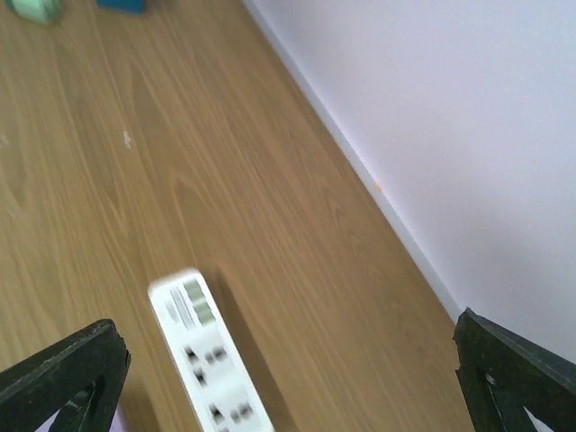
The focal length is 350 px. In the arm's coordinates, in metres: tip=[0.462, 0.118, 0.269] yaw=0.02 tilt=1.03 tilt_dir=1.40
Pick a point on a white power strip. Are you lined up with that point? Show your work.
White power strip: at (222, 395)
Spot straight below the gripper: (208, 399)
Gap right in the picture ≈ 0.011 m
Gap up in the picture ≈ 0.004 m
Picture right, in the arm's axes = (cos(yaw), sin(yaw)) = (cos(0.02), sin(0.02)) = (1.000, 0.020)
Picture up, in the arm's axes = (-sin(yaw), cos(yaw)) = (-0.020, 1.000)
Move = gap right * picture right + gap up * picture up = 0.011 * (1.000, 0.020) + 0.004 * (-0.020, 1.000) = (0.011, 0.004) m
Target = tip + move = (0.462, 0.118) + (0.011, 0.004) = (0.473, 0.122) m
Distance to move = sqrt(0.011^2 + 0.004^2) = 0.012 m
Lined up (within 0.02 m)? 0.012 < 0.02, so yes
